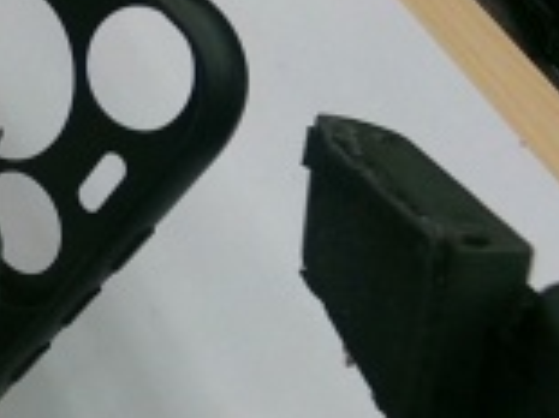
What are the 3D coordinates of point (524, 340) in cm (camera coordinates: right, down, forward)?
(2.1, 1.1, 7.9)

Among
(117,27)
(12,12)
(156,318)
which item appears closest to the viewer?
(156,318)

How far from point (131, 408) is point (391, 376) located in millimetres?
177

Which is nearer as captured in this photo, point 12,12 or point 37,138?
point 37,138

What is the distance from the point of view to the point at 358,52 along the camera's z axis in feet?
1.326

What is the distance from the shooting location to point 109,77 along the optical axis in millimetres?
314

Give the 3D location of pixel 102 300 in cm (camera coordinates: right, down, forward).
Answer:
(-5.9, 3.1, 26.2)

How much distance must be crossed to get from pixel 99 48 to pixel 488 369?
0.881 feet

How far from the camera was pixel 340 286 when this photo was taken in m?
0.097

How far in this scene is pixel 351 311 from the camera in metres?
0.095

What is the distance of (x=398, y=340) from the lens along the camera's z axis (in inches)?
3.37

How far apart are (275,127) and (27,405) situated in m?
0.167

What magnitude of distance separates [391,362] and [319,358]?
0.694ft

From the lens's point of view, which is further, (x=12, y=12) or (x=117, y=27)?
(x=117, y=27)

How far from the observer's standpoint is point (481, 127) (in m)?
0.419

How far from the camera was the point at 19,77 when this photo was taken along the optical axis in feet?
0.954

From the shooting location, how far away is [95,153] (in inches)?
4.12

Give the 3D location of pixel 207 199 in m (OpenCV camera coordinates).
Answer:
(-0.029, -0.004, 0.307)

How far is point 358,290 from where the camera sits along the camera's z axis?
0.093m

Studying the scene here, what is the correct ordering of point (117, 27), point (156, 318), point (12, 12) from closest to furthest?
point (156, 318) → point (12, 12) → point (117, 27)

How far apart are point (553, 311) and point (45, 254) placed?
20.9cm

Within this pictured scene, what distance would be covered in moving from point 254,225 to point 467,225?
0.233 metres
